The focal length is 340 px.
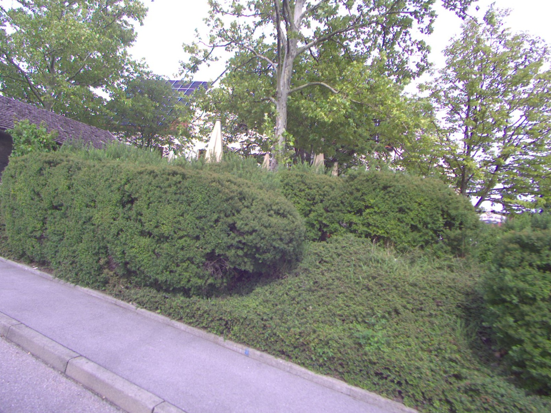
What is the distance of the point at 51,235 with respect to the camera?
4865 mm

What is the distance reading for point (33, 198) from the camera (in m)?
5.06

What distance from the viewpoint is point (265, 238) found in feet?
11.6

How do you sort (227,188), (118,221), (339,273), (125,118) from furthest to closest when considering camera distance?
1. (125,118)
2. (118,221)
3. (339,273)
4. (227,188)

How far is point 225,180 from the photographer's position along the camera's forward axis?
367 centimetres

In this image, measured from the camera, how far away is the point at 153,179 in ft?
13.2

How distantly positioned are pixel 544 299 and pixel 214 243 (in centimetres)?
272

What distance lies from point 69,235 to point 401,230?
15.0 ft

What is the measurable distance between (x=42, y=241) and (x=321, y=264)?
4.24 m

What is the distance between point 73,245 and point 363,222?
4118 millimetres

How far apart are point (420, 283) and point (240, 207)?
6.69 feet

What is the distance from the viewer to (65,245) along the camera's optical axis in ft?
15.6

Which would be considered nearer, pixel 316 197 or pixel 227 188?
pixel 227 188

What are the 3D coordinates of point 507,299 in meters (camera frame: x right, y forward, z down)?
(1.76, 2.65, 0.68)

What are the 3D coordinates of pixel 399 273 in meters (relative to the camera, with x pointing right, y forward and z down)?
(1.35, 3.75, 0.71)

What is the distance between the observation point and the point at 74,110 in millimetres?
15906

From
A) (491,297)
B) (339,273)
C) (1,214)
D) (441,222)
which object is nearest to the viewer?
(491,297)

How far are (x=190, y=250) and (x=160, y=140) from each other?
22303 mm

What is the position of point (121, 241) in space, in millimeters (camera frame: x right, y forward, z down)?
(-1926, 4148, 422)

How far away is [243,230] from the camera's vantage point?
11.4ft

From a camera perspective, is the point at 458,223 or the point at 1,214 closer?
the point at 458,223

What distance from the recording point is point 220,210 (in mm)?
3510

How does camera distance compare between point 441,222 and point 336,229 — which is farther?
point 336,229
